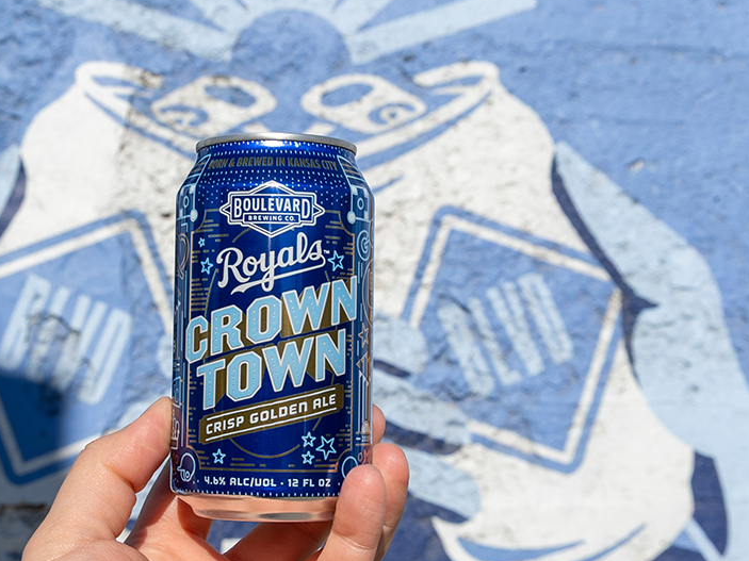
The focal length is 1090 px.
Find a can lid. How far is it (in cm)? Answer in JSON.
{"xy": [277, 139], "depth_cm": 35.7}
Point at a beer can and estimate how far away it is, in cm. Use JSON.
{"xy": [273, 326], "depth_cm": 34.4}
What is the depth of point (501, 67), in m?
0.51
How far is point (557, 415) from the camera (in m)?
0.50
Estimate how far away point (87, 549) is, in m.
0.34
